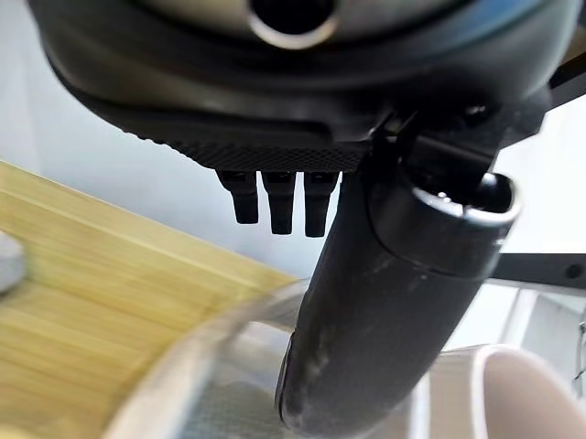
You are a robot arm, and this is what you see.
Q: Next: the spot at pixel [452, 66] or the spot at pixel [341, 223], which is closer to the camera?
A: The spot at pixel [452, 66].
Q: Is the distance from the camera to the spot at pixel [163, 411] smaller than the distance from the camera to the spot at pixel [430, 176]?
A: No.
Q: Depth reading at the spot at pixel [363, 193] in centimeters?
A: 6.0 centimetres.
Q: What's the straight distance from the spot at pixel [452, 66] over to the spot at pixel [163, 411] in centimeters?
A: 14.9 centimetres.
